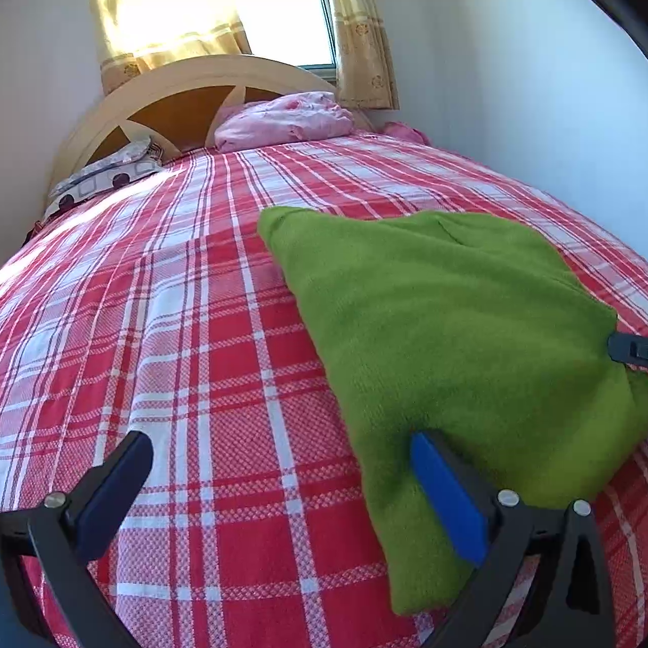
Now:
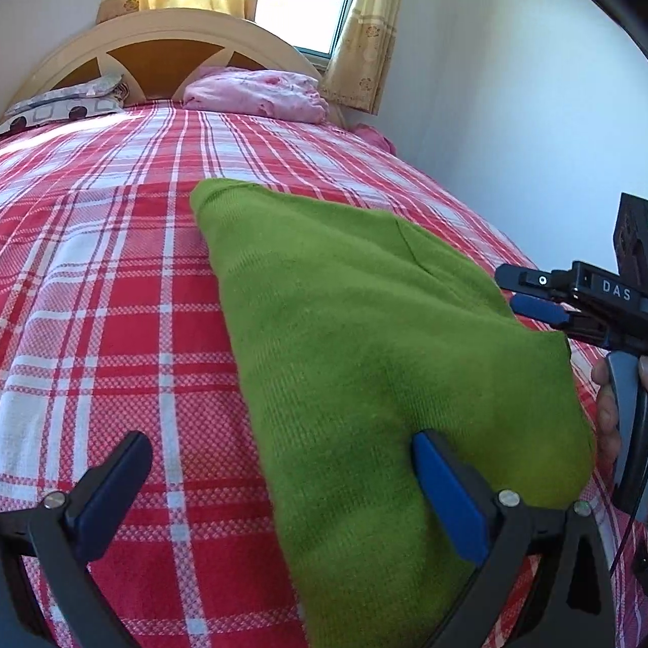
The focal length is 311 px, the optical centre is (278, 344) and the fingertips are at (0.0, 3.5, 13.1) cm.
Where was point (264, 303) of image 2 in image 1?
[342, 314]
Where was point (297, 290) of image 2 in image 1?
[365, 296]
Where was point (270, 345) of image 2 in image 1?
[351, 343]
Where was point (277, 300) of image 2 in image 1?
[351, 307]
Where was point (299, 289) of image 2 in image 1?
[367, 294]
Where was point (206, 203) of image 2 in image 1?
[271, 233]
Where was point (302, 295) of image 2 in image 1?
[370, 299]
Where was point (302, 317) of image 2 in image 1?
[373, 316]
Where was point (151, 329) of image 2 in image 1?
[250, 354]
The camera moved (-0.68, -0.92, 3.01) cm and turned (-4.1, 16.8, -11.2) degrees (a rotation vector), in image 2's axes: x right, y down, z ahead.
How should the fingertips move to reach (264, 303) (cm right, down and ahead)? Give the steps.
In image 1: (342, 314)
Lens distortion: small
With the camera's turn undone = (342, 314) rotated by (4.1, -16.8, 11.2) degrees = (257, 296)
Disparity in x = 257 − 264 = -7 px, too small to triangulate
Depth by eye ≈ 13.2 cm
Right of the camera = (x − centre x) × depth / focal length = (264 − 278) × 13.2 / 311 = -0.6 cm
Down from the camera = (y − centre y) × depth / focal length = (303 − 344) × 13.2 / 311 = -1.7 cm
Offset = (right, down, depth) − fingertips = (-0.6, -1.7, 13.2) − (0.0, 3.5, 13.1) = (-0.6, -5.2, 0.1) cm
Between the fingers? no
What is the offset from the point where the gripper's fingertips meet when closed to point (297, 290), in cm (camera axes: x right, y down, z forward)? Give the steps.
In image 1: (365, 296)
Lens distortion: too large to triangulate
Depth by eye ≈ 13.1 cm
Right of the camera = (x − centre x) × depth / focal length = (297 − 278) × 13.1 / 311 = 0.8 cm
Down from the camera = (y − centre y) × depth / focal length = (290 − 344) × 13.1 / 311 = -2.3 cm
Offset = (right, down, depth) − fingertips = (0.8, -2.3, 13.1) − (0.0, 3.5, 13.1) = (0.8, -5.8, 0.0) cm
Between the fingers? no
